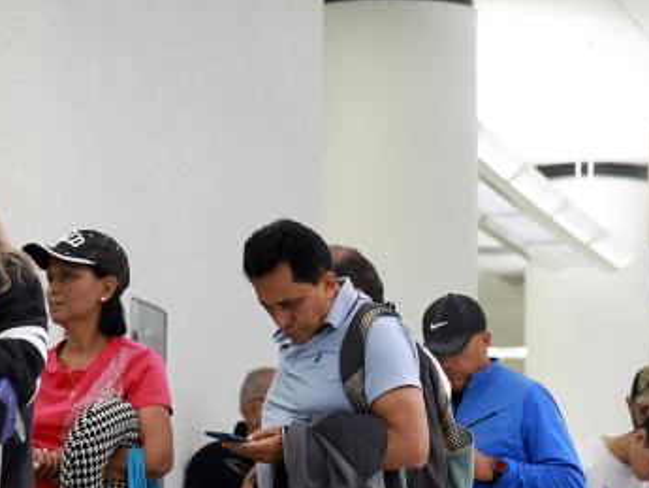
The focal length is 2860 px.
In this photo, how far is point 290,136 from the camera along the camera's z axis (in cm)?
1140

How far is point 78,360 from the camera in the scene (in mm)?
6871

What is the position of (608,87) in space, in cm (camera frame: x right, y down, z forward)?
(166, -92, 1709)

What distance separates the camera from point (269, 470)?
251 inches

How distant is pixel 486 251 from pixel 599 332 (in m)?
2.59

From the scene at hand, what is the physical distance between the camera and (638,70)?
16557 millimetres

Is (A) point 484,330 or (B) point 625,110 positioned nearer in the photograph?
(A) point 484,330

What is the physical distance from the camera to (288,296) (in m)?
6.39

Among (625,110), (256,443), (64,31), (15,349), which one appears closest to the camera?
(15,349)

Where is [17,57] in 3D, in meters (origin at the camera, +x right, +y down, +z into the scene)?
(-0.93, -0.57, 8.69)

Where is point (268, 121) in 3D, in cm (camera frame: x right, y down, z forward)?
(-22, -47, 1113)

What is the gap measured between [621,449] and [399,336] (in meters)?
2.31

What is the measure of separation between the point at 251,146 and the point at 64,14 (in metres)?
2.13

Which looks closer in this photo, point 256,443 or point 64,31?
point 256,443

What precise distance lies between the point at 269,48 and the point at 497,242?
1011 cm

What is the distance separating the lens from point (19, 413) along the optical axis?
542 centimetres

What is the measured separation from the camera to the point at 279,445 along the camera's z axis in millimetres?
6284

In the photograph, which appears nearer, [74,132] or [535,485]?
[535,485]

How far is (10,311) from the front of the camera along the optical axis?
542 centimetres

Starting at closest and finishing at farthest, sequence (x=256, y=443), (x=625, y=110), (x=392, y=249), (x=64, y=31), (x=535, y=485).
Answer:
(x=256, y=443), (x=535, y=485), (x=64, y=31), (x=392, y=249), (x=625, y=110)

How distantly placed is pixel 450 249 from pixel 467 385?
5.45m

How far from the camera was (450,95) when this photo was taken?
1344 cm

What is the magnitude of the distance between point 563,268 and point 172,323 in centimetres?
1074
